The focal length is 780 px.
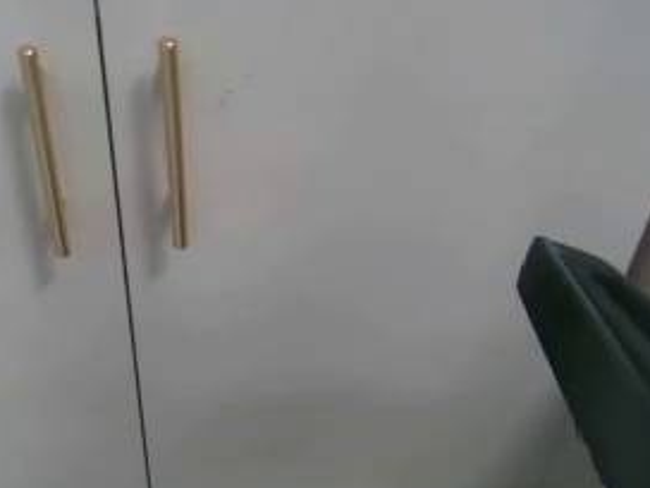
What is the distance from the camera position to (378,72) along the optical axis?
0.520 m

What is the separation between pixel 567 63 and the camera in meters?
0.555

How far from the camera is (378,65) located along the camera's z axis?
0.516 metres

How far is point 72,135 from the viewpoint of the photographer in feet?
1.590

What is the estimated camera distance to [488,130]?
1.868ft

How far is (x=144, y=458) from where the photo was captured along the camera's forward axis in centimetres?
69.0

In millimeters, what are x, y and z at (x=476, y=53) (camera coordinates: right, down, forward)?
(92, -119, 530)

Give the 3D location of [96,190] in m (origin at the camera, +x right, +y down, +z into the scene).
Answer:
(-0.154, -0.037, 0.513)

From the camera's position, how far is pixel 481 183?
59.7 centimetres

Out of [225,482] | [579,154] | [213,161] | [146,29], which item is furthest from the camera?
[225,482]

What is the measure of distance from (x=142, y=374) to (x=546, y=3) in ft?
1.290

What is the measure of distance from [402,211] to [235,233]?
4.86 inches

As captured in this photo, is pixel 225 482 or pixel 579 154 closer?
pixel 579 154

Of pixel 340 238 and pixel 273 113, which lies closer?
pixel 273 113

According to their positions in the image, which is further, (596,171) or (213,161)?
(596,171)

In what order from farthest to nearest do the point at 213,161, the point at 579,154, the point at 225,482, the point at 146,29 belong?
the point at 225,482 → the point at 579,154 → the point at 213,161 → the point at 146,29

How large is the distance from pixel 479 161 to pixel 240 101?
0.597 feet

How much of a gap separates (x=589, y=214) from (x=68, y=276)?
0.397m

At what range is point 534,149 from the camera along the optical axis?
0.590 m

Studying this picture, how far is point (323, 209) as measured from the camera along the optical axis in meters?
0.573

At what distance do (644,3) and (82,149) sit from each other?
0.365 m

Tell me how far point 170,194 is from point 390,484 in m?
0.441

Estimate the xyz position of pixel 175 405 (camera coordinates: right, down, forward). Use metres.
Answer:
(-0.130, 0.139, 0.658)
